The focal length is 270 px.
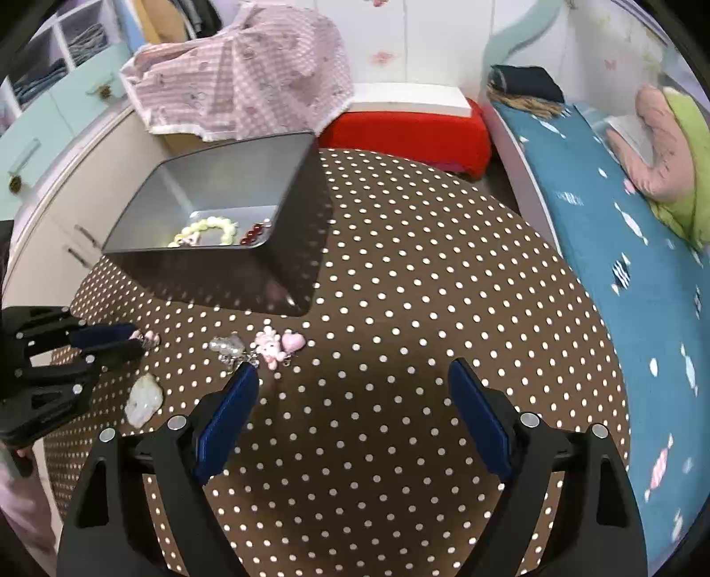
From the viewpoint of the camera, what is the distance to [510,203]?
111.6 centimetres

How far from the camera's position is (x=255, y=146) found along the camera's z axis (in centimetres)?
15.9

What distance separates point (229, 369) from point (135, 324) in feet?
0.37

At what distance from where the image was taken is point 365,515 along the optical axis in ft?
0.35

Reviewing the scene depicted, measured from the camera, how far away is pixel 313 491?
0.385 ft

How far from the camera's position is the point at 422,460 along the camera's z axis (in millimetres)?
120

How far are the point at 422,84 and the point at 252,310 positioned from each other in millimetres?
1434

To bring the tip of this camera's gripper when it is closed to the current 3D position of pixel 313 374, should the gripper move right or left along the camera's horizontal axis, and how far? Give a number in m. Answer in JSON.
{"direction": "left", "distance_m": 0.021}

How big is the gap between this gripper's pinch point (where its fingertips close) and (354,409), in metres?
0.03

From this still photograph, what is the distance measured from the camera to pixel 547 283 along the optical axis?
15.5 cm

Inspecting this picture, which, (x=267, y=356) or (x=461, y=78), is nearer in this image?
(x=267, y=356)

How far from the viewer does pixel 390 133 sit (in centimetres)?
102.5

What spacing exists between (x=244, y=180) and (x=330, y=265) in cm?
9.8

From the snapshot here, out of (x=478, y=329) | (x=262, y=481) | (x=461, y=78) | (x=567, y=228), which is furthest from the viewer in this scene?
(x=461, y=78)

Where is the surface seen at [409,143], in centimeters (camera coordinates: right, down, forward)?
(26.2, -66.5, 105.3)

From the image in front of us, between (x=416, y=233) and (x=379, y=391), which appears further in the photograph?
(x=416, y=233)

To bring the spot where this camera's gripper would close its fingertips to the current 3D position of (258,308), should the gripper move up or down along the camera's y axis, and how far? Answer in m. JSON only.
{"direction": "up", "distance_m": 0.028}

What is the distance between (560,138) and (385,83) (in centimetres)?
86.3

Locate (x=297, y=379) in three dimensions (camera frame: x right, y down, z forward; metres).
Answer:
(-0.030, 0.048, 0.149)

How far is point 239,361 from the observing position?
0.15m

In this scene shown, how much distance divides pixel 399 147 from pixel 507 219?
1.08m

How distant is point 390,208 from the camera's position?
0.20 meters

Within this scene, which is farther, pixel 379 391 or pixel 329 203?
pixel 329 203

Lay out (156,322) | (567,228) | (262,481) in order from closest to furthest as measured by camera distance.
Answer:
(262,481), (156,322), (567,228)

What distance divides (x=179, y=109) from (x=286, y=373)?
911 millimetres

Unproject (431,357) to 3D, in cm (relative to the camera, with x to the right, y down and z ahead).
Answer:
(4.5, 3.5, 14.5)

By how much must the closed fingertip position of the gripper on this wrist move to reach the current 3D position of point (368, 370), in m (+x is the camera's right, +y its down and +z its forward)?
(0.009, 0.005, 0.017)
